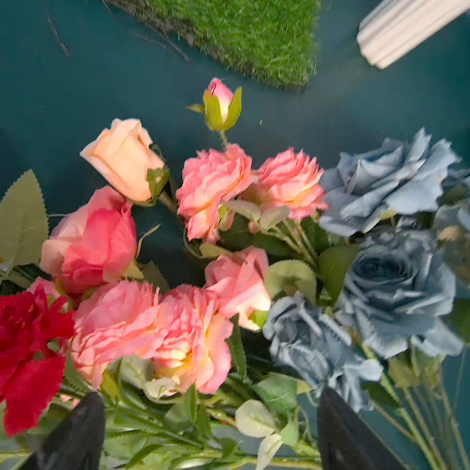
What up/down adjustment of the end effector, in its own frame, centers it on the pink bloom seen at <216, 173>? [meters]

Up: 0.027 m

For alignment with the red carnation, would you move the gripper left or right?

Left

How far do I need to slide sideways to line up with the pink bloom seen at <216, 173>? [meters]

Right: 0.005 m

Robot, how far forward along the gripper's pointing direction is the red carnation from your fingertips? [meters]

0.023 m

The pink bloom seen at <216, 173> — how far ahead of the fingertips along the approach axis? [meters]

0.126 m

